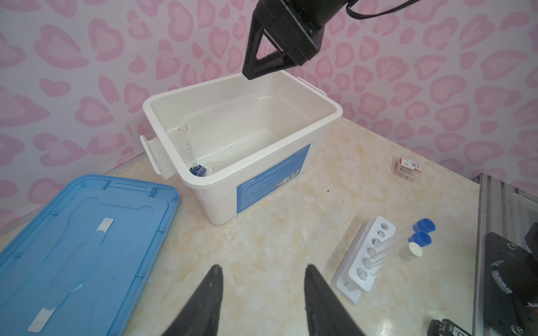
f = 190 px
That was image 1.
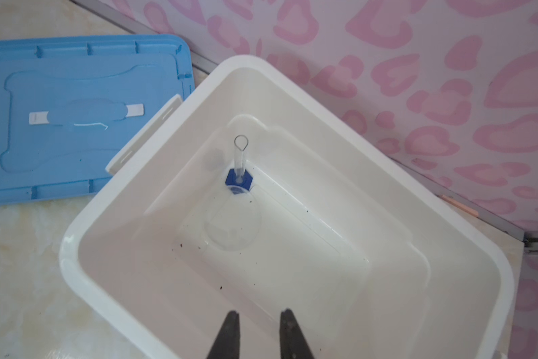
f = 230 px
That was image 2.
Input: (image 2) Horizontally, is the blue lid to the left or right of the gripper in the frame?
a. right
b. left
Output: b
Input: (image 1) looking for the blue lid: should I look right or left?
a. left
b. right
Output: b
